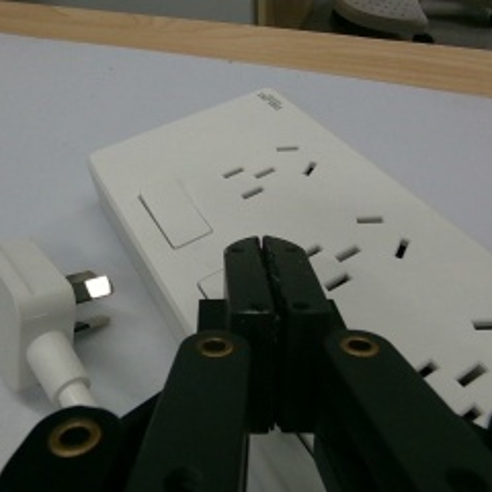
Input: If this camera image were flipped horizontally once, which side of the white plug would the flat rocker switch be on: right or left?
Output: Left.
Input: Trimming the image upward from its lower edge, which of the flat rocker switch or the white plug is the first to be trimmed off?
Output: The white plug.
Input: Always grabbing the leftmost remaining item in view, which of the white plug or the flat rocker switch gets picked second?
Output: The flat rocker switch.
